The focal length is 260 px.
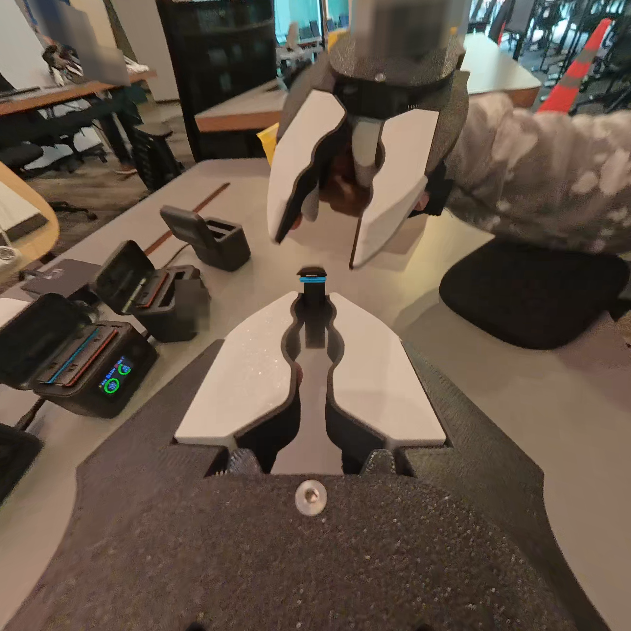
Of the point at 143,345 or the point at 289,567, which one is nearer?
the point at 289,567

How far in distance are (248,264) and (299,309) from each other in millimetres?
279

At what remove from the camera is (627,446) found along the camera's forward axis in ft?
0.591

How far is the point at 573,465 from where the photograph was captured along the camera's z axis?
0.579 ft

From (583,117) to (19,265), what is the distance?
526mm

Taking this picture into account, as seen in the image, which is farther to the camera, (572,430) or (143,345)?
(143,345)

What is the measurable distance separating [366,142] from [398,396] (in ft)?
0.553

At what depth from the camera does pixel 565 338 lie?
229 millimetres

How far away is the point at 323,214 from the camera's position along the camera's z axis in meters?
0.449

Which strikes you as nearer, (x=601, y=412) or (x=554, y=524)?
(x=554, y=524)

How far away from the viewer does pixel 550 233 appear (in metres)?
0.251

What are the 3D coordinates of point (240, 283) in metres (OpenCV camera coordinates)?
(-0.100, -0.042, 0.350)

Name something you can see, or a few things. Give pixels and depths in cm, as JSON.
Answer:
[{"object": "grey table", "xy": [478, 392], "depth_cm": 21.7}, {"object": "black battery", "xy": [311, 307], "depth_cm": 12.6}, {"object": "black cushion", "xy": [532, 293], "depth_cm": 25.5}]

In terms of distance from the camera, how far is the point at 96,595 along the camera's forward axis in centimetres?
3.8

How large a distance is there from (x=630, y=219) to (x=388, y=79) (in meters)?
0.244

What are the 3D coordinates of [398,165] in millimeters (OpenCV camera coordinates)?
(42, -75, 132)

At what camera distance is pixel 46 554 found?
0.583ft

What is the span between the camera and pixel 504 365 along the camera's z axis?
0.754 feet
